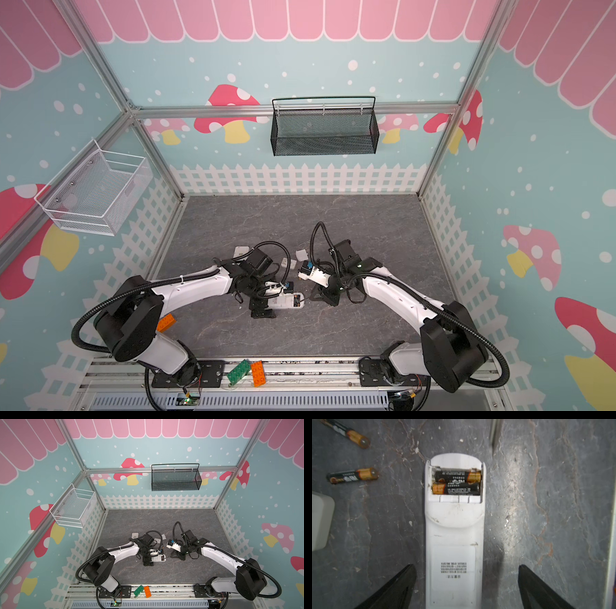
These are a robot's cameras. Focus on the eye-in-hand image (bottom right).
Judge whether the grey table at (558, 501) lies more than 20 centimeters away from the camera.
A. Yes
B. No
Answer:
B. No
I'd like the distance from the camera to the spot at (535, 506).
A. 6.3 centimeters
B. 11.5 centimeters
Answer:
B. 11.5 centimeters
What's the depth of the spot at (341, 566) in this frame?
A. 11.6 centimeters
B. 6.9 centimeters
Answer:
A. 11.6 centimeters
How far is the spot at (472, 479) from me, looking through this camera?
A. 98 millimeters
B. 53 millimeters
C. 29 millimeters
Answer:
A. 98 millimeters
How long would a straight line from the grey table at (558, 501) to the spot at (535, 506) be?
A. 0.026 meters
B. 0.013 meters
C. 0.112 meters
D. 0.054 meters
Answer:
A. 0.026 meters
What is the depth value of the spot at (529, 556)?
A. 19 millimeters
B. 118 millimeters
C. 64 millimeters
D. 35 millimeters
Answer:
B. 118 millimeters
